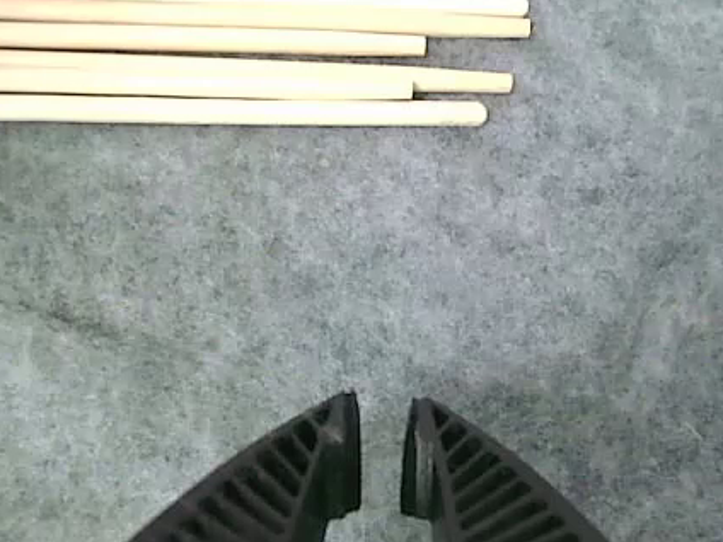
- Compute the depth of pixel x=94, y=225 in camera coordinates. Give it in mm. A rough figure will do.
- 168 millimetres
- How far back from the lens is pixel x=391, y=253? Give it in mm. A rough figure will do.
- 166 millimetres
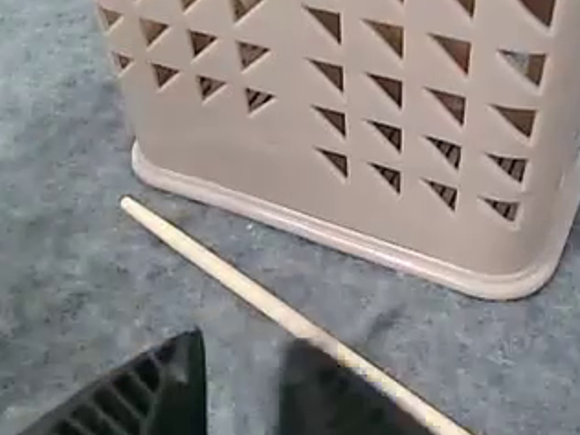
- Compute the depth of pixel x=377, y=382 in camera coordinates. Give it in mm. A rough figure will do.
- 213 millimetres
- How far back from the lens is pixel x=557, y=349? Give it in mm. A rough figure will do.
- 216 millimetres
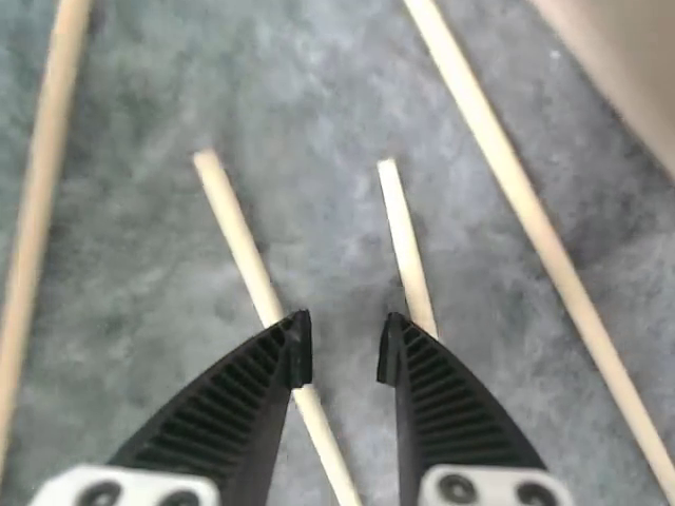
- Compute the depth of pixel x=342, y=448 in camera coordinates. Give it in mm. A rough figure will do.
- 137 millimetres
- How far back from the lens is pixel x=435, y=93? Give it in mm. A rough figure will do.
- 112 millimetres
